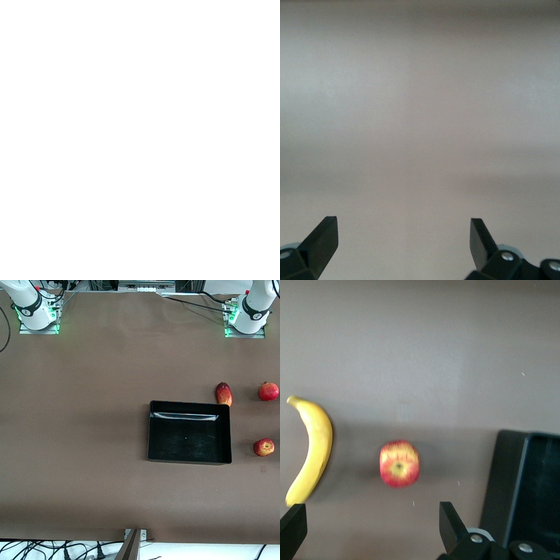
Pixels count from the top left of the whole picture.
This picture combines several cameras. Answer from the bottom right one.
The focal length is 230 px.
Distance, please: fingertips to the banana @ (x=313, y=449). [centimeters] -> 23.6cm
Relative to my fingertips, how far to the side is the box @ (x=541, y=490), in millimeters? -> Right 286mm
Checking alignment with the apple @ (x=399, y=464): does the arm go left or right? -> Right
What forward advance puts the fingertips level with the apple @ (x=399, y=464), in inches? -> 7.1in
